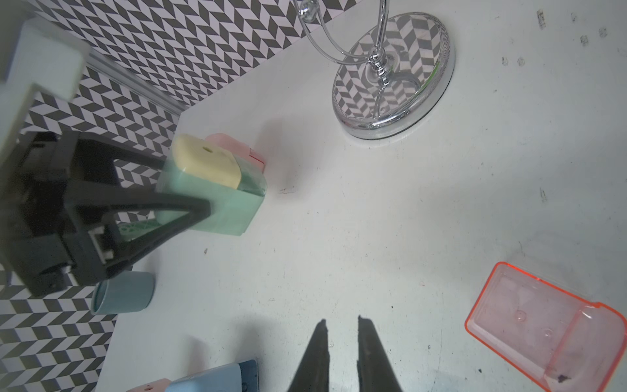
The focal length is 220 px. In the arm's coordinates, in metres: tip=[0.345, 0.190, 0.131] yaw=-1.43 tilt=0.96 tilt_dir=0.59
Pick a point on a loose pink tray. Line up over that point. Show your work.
Loose pink tray: pixel (550, 326)
Where the gripper would land: (402, 311)
Gap right in the picture: about 0.093 m
Gap up in the picture: about -0.004 m
Picture right, in the arm's axes = (cos(yaw), sin(yaw)) = (cos(-1.43), sin(-1.43)) = (0.140, -0.990)
Picture up, in the arm's axes = (-sin(yaw), cos(yaw)) = (0.990, 0.140)
Move = gap right * picture right + gap up * picture up = 0.093 * (0.140, -0.990) + (-0.004) * (0.990, 0.140) = (0.009, -0.093) m
Goal = tip + move = (0.345, 0.190) + (0.009, -0.093) = (0.354, 0.097) m
Distance to move = sqrt(0.009^2 + (-0.093)^2) = 0.093 m
Lined up already (within 0.02 m)? 0.093 >= 0.02, so no
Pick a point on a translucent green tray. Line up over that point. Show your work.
Translucent green tray: pixel (254, 185)
Where the gripper would land: (402, 311)
Gap right in the picture: about -0.109 m
Gap up in the picture: about 0.105 m
Picture right, in the arm's axes = (cos(yaw), sin(yaw)) = (cos(-1.43), sin(-1.43)) = (0.140, -0.990)
Picture up, in the arm's axes = (-sin(yaw), cos(yaw)) = (0.990, 0.140)
Move = gap right * picture right + gap up * picture up = -0.109 * (0.140, -0.990) + 0.105 * (0.990, 0.140) = (0.089, 0.123) m
Goal = tip + move = (0.345, 0.190) + (0.089, 0.123) = (0.434, 0.313) m
Distance to move = sqrt(0.089^2 + 0.123^2) = 0.152 m
Lined up already (within 0.02 m)? 0.152 >= 0.02, so no
